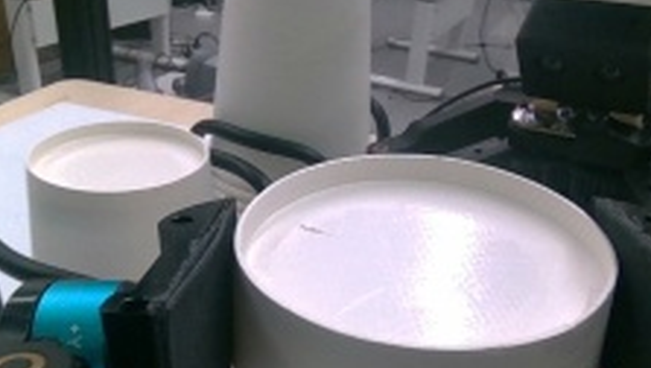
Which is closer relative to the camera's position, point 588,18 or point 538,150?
point 588,18

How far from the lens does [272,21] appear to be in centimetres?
24.0

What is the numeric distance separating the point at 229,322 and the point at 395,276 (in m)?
0.025

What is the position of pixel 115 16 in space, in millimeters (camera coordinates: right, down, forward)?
(-767, -610, 2423)

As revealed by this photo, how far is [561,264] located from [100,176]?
0.456 feet

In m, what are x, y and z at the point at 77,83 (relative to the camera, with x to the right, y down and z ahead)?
(-0.273, -0.110, 0.725)

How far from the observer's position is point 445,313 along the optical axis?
81 millimetres

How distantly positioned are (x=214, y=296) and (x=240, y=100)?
0.579 feet

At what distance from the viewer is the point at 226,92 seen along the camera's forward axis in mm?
261

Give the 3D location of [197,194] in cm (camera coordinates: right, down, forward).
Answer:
(-3.9, 0.3, 19.6)

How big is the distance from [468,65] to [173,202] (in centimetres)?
303.2

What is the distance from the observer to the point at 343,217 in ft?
0.321

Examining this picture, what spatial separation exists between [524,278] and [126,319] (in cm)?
5.3

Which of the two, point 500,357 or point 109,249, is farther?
point 109,249

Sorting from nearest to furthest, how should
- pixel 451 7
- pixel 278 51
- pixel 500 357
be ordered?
pixel 500 357 → pixel 278 51 → pixel 451 7

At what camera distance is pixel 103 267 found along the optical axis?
0.601 feet

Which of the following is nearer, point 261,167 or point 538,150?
point 538,150

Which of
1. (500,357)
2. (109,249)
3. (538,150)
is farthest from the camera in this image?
(538,150)

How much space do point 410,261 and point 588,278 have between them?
25 millimetres

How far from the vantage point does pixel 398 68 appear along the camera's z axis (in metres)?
2.967

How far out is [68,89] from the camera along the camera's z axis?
27.86 inches

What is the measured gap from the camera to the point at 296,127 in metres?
0.249

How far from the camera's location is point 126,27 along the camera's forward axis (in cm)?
280.2
